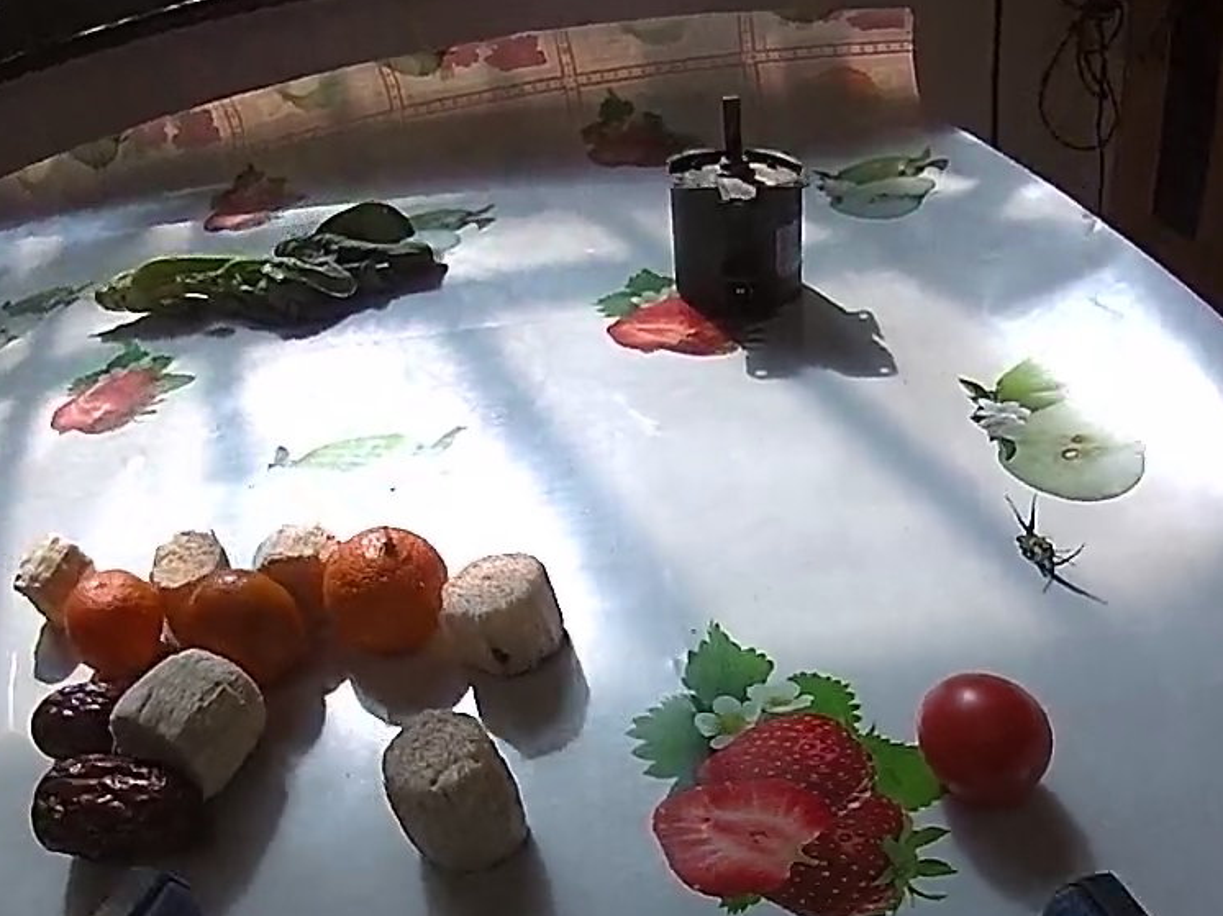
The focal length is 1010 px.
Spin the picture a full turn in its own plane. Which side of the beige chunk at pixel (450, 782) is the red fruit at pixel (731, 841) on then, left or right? right
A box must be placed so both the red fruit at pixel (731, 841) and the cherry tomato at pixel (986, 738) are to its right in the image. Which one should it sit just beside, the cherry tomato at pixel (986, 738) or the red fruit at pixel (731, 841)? the red fruit
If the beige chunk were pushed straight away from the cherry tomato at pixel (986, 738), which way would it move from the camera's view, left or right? left
